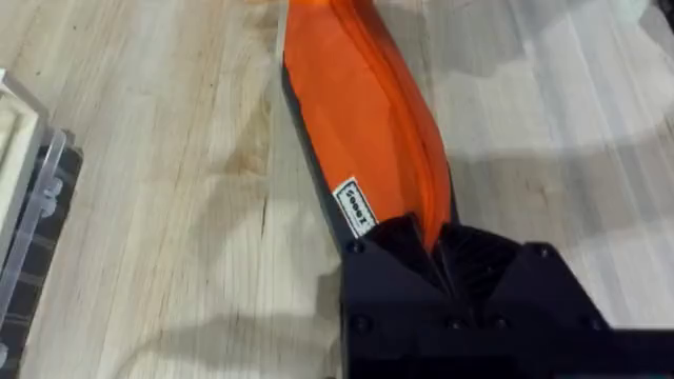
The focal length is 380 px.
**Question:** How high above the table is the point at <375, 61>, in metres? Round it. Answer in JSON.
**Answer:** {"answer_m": 0.12}

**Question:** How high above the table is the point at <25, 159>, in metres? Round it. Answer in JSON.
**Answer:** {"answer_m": 0.05}

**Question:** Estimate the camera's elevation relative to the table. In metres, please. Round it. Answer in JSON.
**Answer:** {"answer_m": 0.26}

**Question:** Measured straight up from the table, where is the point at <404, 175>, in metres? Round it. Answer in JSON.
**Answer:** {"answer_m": 0.10}

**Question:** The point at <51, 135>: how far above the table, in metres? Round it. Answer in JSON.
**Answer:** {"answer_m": 0.03}

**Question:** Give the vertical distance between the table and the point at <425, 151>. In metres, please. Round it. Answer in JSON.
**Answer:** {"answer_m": 0.12}

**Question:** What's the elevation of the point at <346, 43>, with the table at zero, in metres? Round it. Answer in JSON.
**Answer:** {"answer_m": 0.11}

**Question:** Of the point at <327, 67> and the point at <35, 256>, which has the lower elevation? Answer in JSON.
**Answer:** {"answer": "point at <35, 256>"}

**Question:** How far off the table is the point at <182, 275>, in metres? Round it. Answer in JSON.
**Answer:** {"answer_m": 0.00}

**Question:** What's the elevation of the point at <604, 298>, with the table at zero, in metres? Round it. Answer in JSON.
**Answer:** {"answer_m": 0.00}

